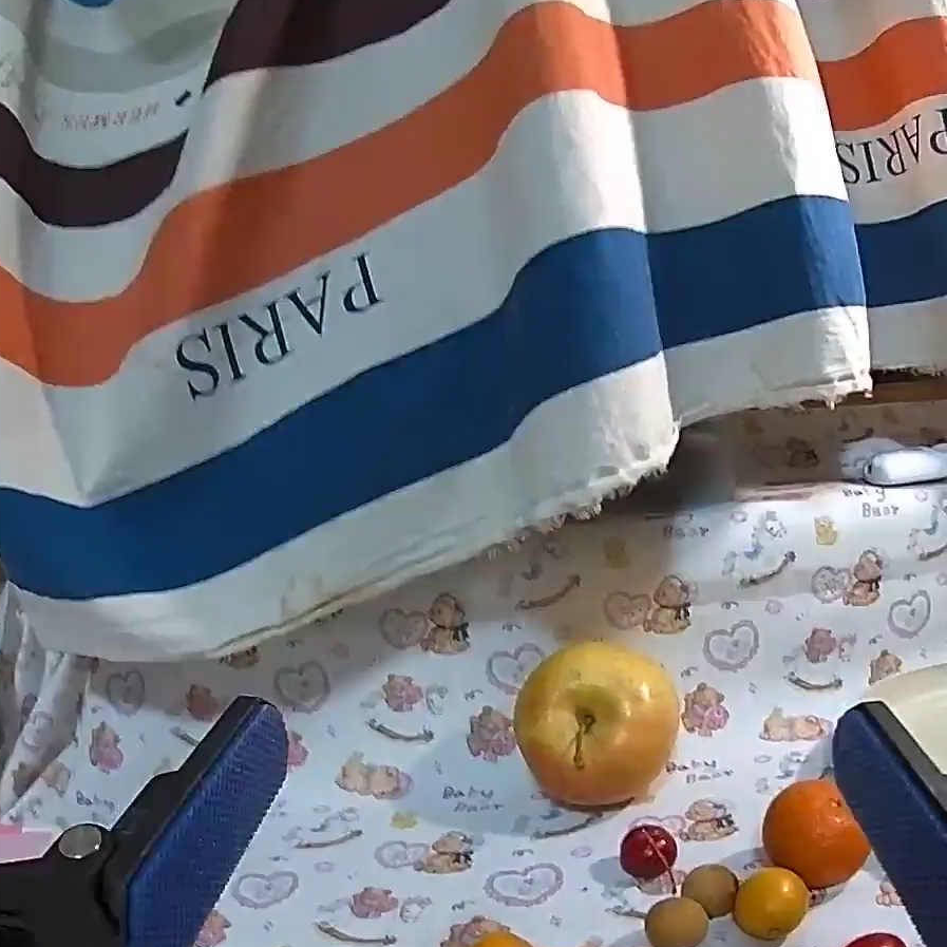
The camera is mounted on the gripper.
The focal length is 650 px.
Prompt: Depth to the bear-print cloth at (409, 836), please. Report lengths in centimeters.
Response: It's about 31.3cm away.

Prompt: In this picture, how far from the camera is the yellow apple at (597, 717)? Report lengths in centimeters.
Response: Roughly 31.9cm.

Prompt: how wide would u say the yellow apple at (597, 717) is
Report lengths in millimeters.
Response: Close to 84mm.

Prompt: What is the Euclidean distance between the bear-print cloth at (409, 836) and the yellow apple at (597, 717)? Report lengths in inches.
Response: The distance is about 4.8in.

